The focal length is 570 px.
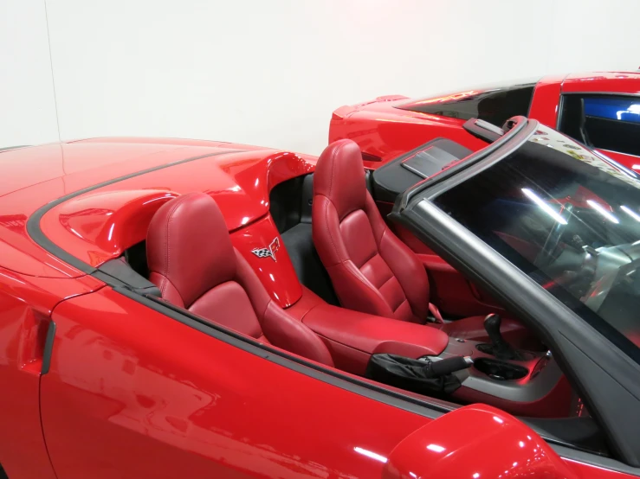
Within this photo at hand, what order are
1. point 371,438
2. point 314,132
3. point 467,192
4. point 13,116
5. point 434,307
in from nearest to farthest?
1. point 371,438
2. point 467,192
3. point 434,307
4. point 13,116
5. point 314,132

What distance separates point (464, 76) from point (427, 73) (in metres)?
0.55

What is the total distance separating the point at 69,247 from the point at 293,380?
2.13 ft

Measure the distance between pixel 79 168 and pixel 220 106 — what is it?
9.02 feet

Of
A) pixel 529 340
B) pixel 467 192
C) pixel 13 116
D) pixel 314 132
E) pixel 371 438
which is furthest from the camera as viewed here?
pixel 314 132

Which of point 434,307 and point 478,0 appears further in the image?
point 478,0

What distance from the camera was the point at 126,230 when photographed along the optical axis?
152cm

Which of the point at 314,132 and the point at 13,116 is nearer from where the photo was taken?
the point at 13,116

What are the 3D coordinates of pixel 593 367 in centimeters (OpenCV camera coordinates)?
(46, 21, 96)

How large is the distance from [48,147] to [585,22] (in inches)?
262

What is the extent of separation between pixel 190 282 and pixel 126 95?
9.27ft

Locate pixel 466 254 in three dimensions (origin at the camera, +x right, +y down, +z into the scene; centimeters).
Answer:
(27, 3, 106)

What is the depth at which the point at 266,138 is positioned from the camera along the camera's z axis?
4.93m

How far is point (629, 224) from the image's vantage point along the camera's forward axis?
4.26 feet

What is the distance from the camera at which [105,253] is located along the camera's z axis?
1385mm

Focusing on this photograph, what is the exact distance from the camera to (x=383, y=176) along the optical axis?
2646 millimetres

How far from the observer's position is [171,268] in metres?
1.46

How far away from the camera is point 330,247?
2145 millimetres

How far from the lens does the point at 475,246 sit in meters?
1.07

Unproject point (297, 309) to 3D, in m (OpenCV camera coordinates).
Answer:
(-0.08, 0.25, 2.03)

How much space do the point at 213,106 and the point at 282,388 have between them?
12.2 ft

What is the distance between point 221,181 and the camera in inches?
77.9
